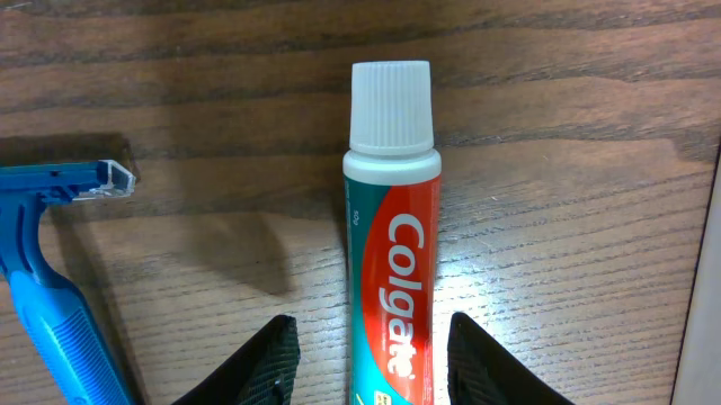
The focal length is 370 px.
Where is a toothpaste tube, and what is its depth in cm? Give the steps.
Pixel: (391, 161)
Endpoints: (348, 232), (436, 232)
Apparent size = 436 - 348 = 88 px
True size: about 1.9 cm
Depth = focal length * true size / apparent size = 370 * 1.9 / 88 = 8.0 cm
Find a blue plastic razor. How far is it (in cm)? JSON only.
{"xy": [36, 186], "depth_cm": 8.0}
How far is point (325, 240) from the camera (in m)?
0.101
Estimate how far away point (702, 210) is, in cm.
10.2
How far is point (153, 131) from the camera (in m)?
0.089
